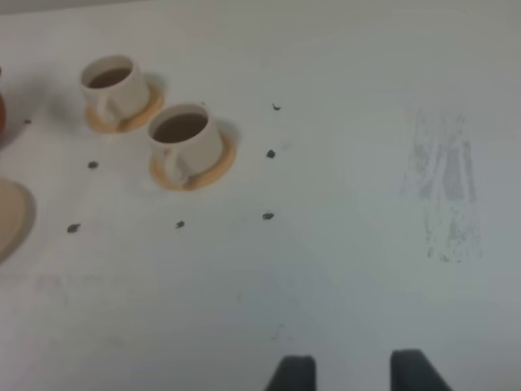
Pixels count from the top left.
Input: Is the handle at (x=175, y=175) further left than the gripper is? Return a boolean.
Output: True
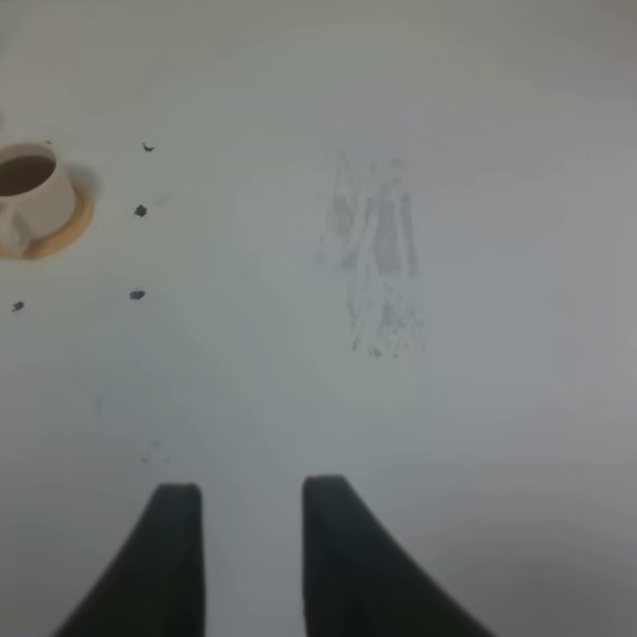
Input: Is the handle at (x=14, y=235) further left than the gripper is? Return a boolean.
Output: True
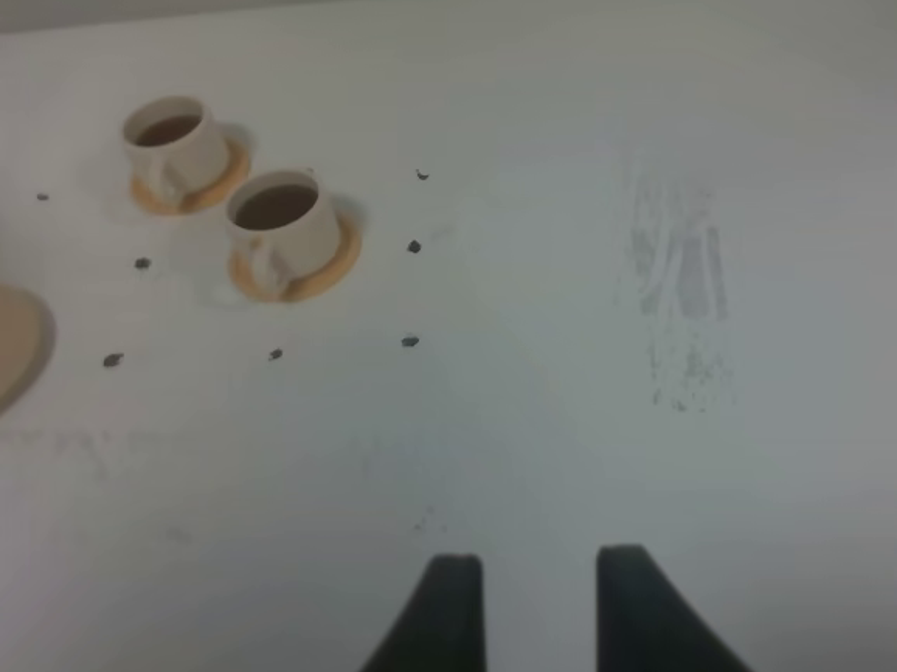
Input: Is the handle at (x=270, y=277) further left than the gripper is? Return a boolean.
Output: True
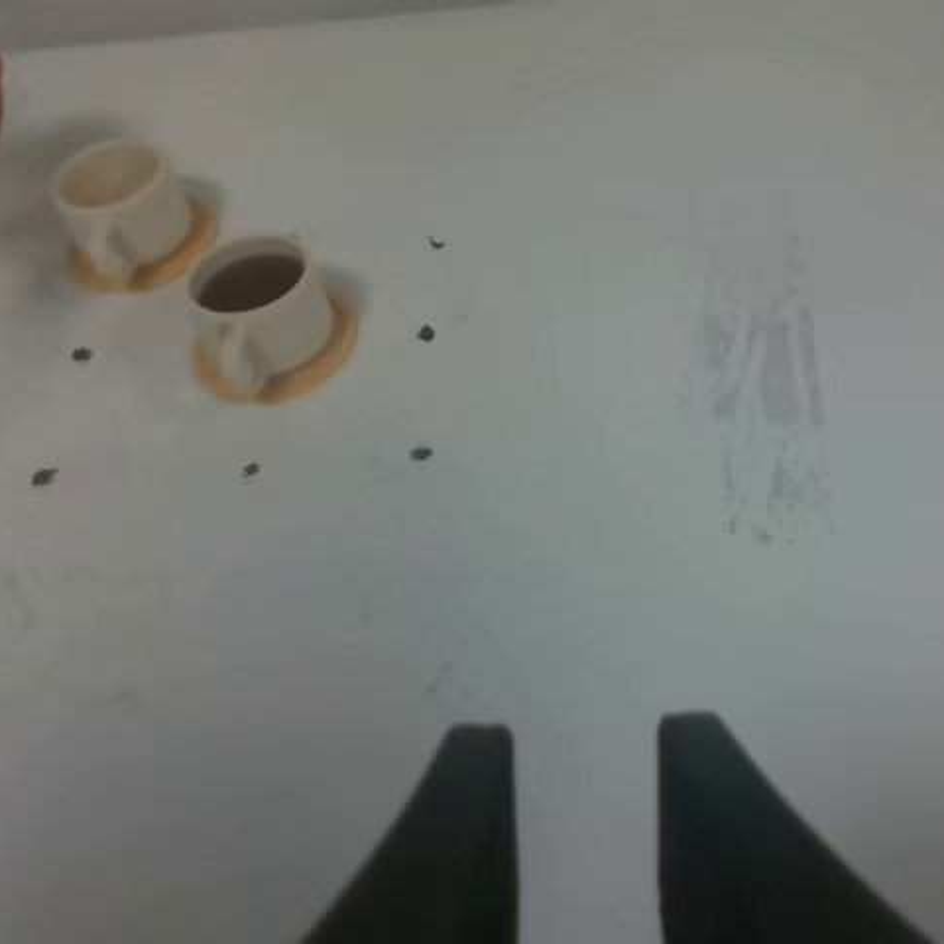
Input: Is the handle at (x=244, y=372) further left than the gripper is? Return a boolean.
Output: True
